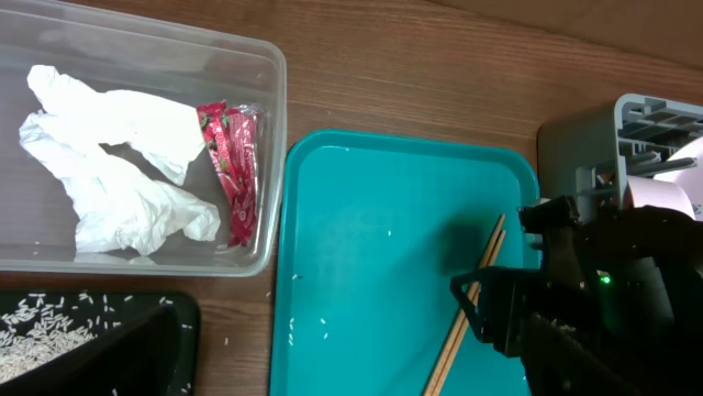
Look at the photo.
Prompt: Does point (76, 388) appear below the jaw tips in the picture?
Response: yes

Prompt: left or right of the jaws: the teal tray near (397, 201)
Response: right

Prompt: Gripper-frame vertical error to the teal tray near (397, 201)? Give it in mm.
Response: 106 down

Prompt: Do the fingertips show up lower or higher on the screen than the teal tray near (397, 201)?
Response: lower

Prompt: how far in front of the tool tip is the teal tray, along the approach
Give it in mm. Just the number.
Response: 285

